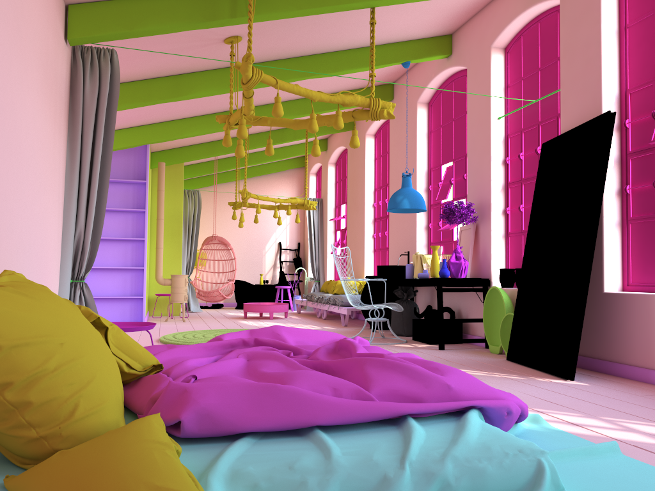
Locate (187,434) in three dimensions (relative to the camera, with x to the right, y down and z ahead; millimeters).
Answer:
(-478, 624, 1939)

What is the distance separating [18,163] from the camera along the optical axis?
317cm

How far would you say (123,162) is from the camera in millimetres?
9363

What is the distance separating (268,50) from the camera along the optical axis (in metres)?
6.60

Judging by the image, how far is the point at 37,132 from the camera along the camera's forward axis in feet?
11.8

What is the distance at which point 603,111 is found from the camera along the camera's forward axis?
5.03 meters

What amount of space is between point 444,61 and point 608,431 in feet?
19.9

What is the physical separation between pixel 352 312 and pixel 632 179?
6.72m

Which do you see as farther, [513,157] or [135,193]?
[135,193]

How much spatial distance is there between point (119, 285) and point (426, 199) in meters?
5.12

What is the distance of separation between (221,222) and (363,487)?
1354 cm

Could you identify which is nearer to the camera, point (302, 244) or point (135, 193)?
point (135, 193)

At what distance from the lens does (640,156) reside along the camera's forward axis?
487cm

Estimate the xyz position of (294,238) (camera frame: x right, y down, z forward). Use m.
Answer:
(-0.90, -0.38, 15.47)

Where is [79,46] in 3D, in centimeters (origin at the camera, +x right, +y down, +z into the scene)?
(-212, -176, 486)

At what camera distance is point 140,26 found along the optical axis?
462cm

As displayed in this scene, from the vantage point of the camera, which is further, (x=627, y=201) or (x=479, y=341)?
(x=479, y=341)

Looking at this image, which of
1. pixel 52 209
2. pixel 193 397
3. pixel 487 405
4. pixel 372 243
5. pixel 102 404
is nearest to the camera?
pixel 102 404

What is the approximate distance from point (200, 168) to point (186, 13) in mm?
8121

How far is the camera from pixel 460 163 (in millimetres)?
7851

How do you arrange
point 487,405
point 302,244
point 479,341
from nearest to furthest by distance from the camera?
1. point 487,405
2. point 479,341
3. point 302,244

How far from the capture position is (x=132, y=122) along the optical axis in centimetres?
820

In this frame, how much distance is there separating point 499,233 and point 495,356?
156 cm
